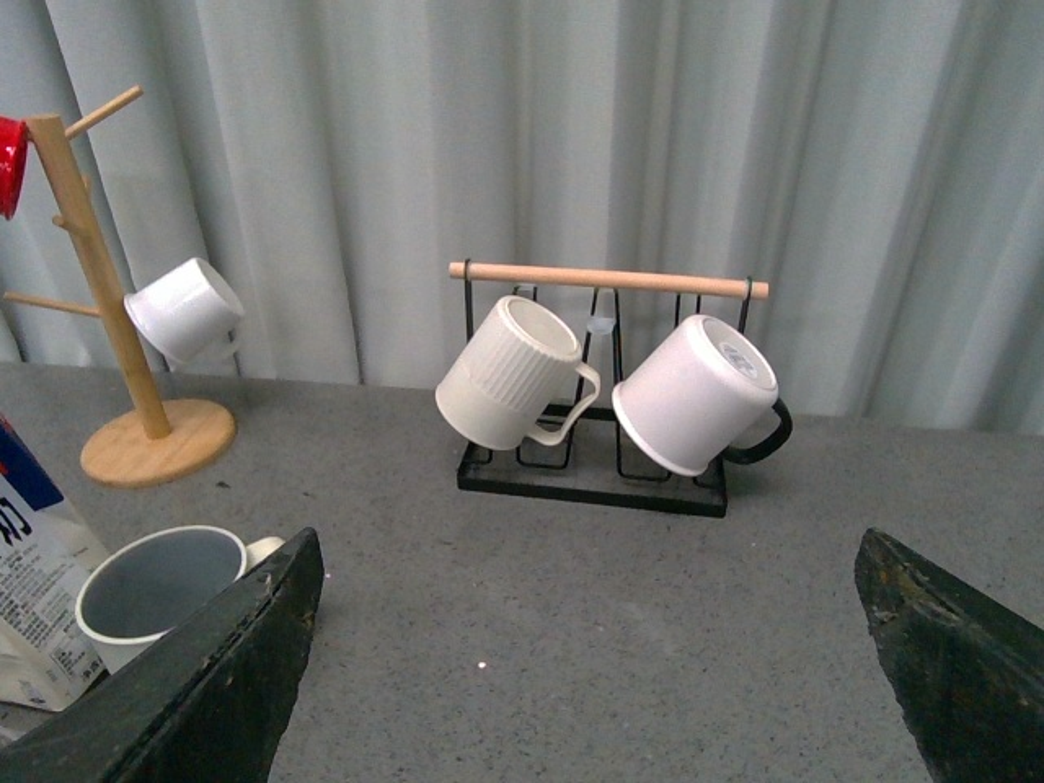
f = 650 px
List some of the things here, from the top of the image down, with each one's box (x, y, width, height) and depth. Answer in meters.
gray curtain: [0, 0, 1044, 432], 0.549 m
wooden mug tree: [5, 86, 230, 402], 0.605 m
red mug: [0, 116, 28, 104], 0.436 m
white mug: [124, 258, 121, 107], 0.540 m
black dish rack: [450, 261, 317, 256], 0.584 m
white mug: [436, 295, 164, 155], 0.486 m
white mug: [612, 315, 181, 161], 0.445 m
white carton: [0, 416, 108, 295], 0.343 m
white mug: [75, 525, 209, 149], 0.370 m

